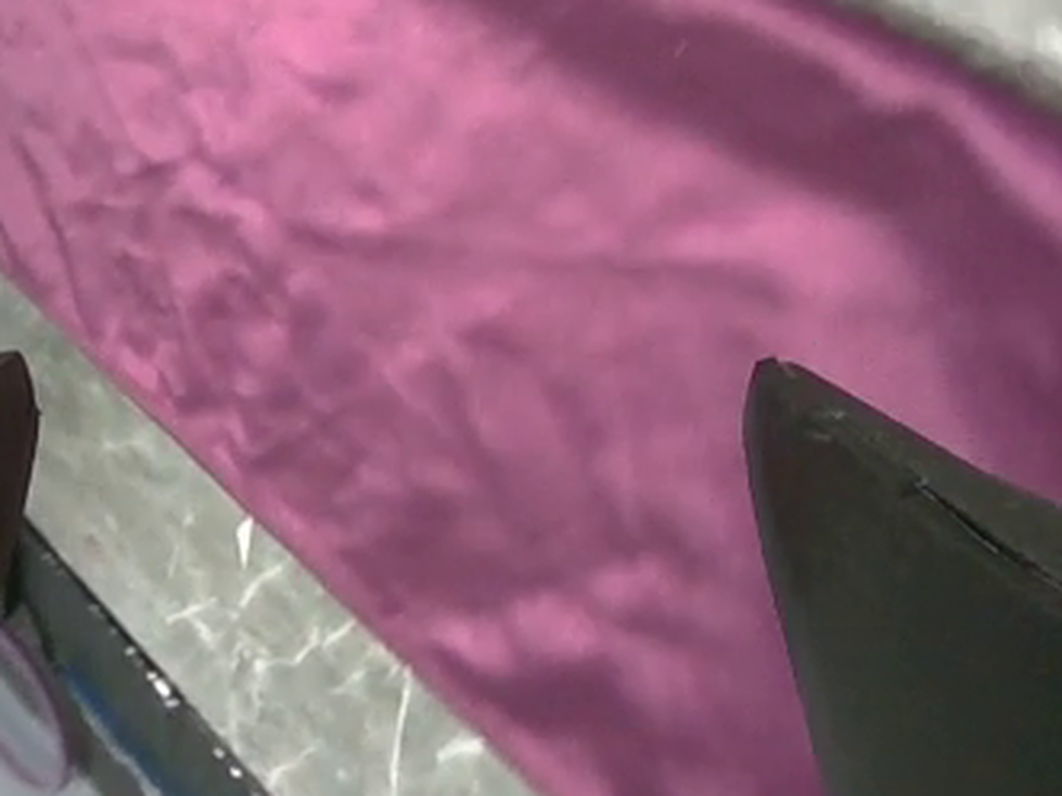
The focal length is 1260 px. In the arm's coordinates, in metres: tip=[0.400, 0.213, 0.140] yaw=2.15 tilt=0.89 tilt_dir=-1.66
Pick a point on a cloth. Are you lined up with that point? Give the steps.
Cloth: pixel (427, 171)
Where the gripper would land if it went straight down: (868, 164)
Error right in the image: about -0.113 m
Error up in the image: about -0.027 m
Image right, in the arm's axes = (cos(yaw), sin(yaw)) = (cos(2.15), sin(2.15)) = (-0.547, 0.837)
Image up, in the arm's axes = (-sin(yaw), cos(yaw)) = (-0.837, -0.547)
Move = error right * image right + error up * image up = -0.113 * (-0.547, 0.837) + (-0.027) * (-0.837, -0.547) = (0.084, -0.080) m
Goal = tip + move = (0.400, 0.213) + (0.084, -0.080) = (0.484, 0.133) m
Length of the move = sqrt(0.084^2 + (-0.080)^2) = 0.116 m
Lined up (within 0.02 m)? 0.116 >= 0.02, so no
